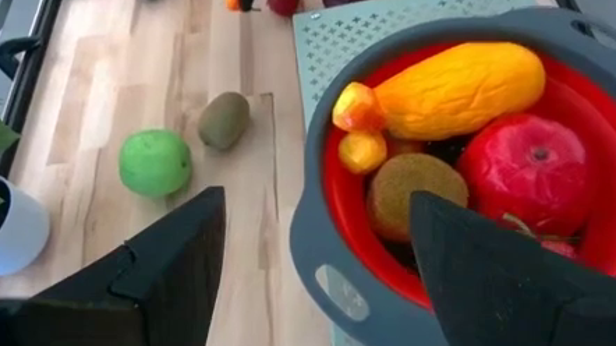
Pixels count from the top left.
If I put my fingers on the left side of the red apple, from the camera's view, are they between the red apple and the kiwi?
yes

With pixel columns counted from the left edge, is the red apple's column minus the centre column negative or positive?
positive

